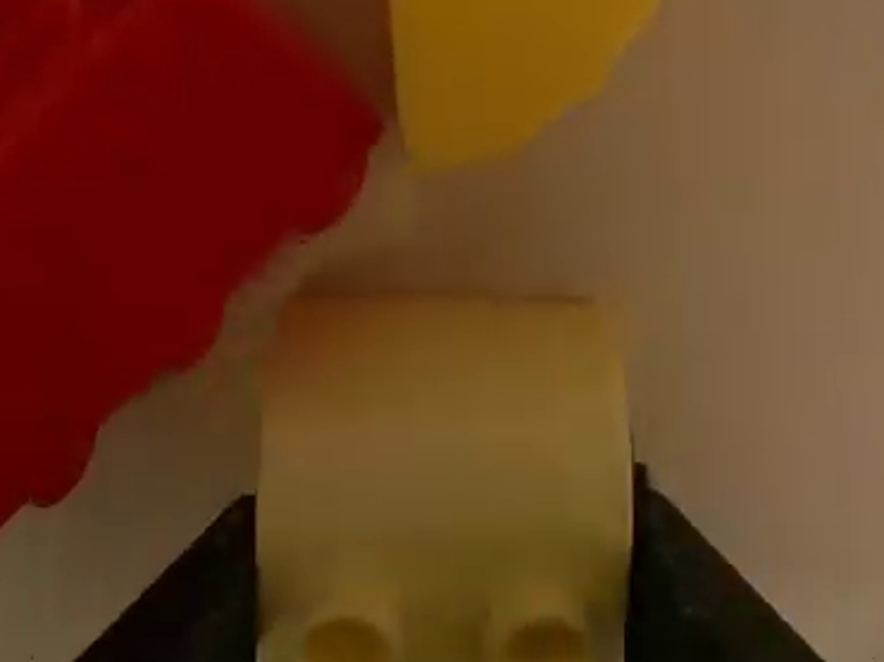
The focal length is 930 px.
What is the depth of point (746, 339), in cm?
9.8
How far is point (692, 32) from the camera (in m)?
0.092
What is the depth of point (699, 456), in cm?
9.9
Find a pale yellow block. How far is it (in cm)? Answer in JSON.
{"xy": [444, 525], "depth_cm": 8.1}
